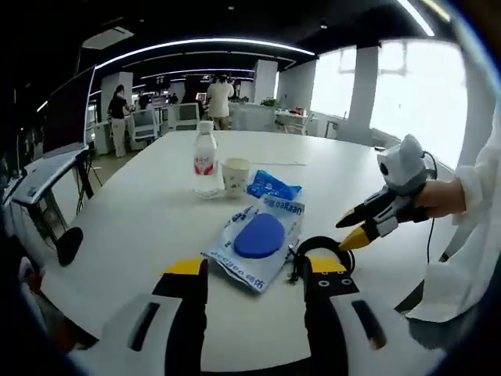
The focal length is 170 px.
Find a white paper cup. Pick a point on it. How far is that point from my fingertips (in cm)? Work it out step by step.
Where the fingertips would meet: pixel (252, 250), depth ≈ 12.4 cm
White paper cup: pixel (237, 188), depth ≈ 37.8 cm
Forward = object depth − fingertip depth = 37.8 − 12.4 = 25.4 cm
Right of the fingertips ≈ -3.9 cm
Down from the fingertips ≈ -4.6 cm
Straight-line distance = √(forward² + right² + down²) = √(25.4² + (-3.9)² + (-4.6)²) = 26.1 cm
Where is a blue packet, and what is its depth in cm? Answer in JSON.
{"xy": [264, 184], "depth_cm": 43.5}
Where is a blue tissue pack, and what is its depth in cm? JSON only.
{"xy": [260, 239], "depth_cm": 27.5}
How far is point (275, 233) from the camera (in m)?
0.290
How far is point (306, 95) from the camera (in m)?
4.219
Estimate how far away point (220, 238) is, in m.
0.265
